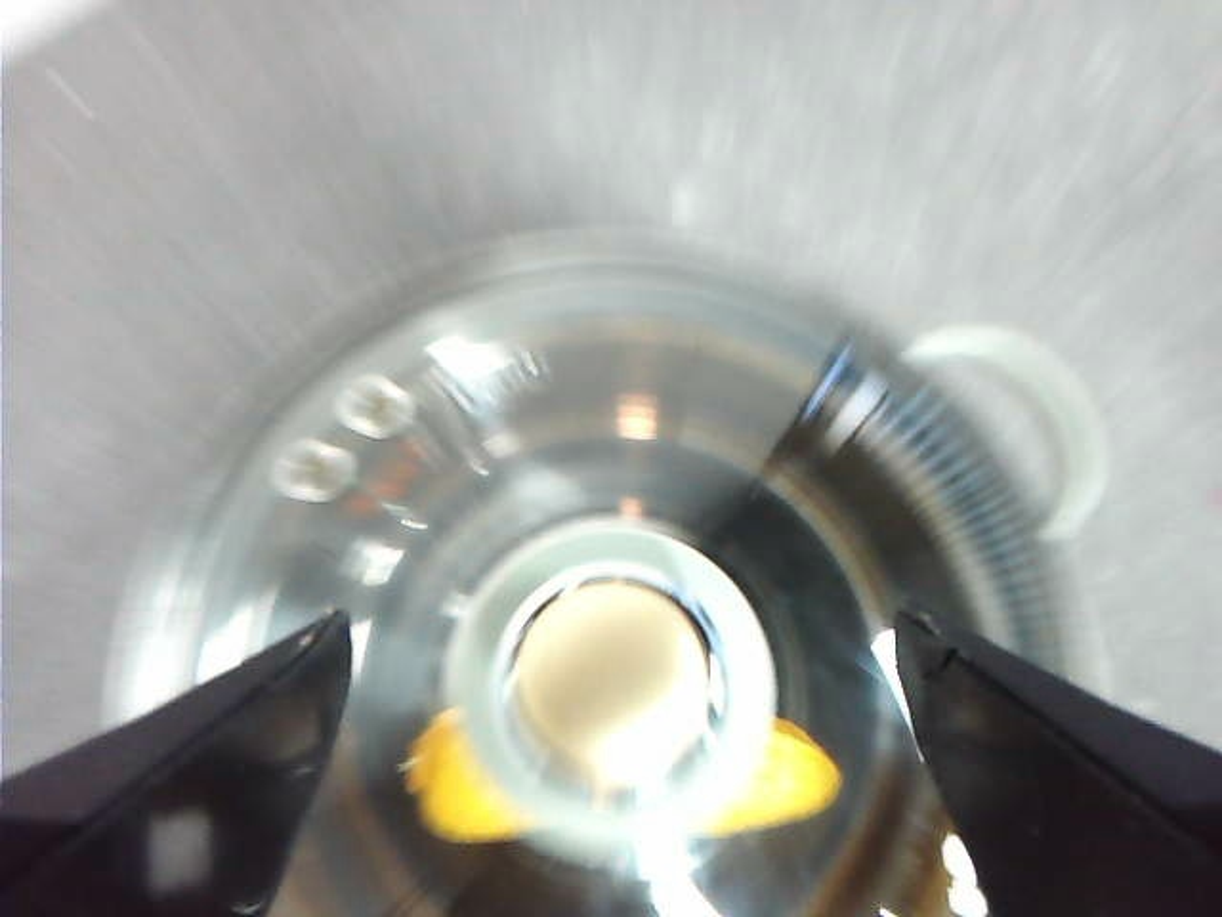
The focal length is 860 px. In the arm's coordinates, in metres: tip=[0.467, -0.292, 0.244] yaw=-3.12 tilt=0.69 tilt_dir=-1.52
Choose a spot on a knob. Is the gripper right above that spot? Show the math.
Knob: pixel (611, 665)
Going straight down, the gripper lands at: (631, 661)
Gap right in the image ≈ -0.004 m
Gap up in the image ≈ -0.001 m
Image right, in the arm's axes = (cos(yaw), sin(yaw)) = (cos(-3.12), sin(-3.12)) = (-1.000, -0.022)
Image up, in the arm's axes = (-sin(yaw), cos(yaw)) = (0.022, -1.000)
Move = gap right × image right + gap up × image up = -0.004 × (-1.000, -0.022) + (-0.001) × (0.022, -1.000) = (0.004, 0.001) m
Goal = tip + move = (0.467, -0.292) + (0.004, 0.001) = (0.471, -0.291) m
Length of the move = √(0.004² + 0.001²) = 0.004 m
Lined up (within 0.02 m)? 0.004 < 0.02, so yes
